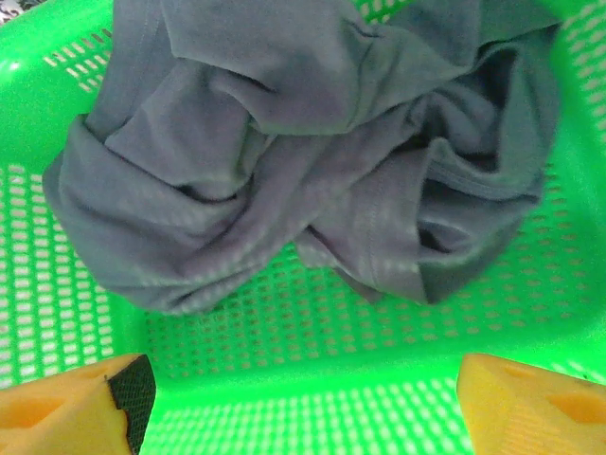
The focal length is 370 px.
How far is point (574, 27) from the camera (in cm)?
18.9
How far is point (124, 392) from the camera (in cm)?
8.1
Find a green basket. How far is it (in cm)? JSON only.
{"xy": [57, 284], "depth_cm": 23.5}
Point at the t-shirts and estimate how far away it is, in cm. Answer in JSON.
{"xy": [284, 161], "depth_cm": 19.5}
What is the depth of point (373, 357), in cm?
22.1
